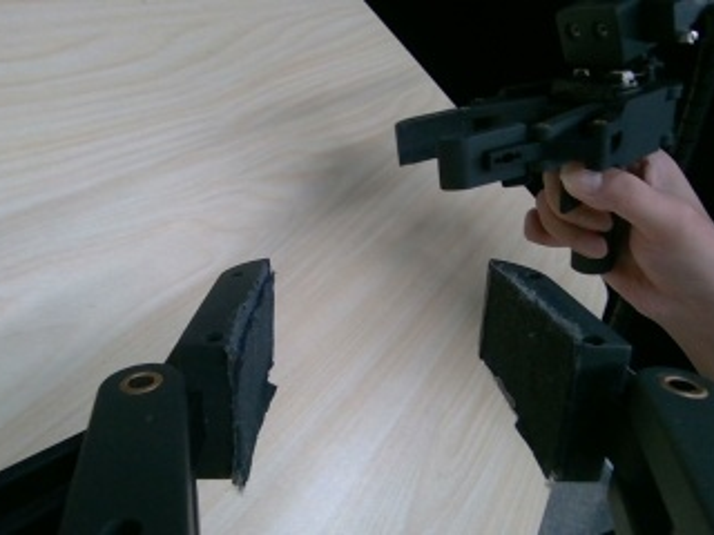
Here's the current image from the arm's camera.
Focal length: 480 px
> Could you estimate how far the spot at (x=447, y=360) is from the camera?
30 centimeters
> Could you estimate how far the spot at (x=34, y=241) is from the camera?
19 centimeters
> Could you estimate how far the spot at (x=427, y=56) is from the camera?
54 centimeters
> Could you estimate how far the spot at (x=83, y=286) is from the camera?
19 centimeters
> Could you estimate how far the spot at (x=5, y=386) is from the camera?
16 centimeters
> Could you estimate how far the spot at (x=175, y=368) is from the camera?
7 centimeters
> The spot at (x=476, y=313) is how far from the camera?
34 centimeters
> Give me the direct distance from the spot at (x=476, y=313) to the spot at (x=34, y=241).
26 centimeters
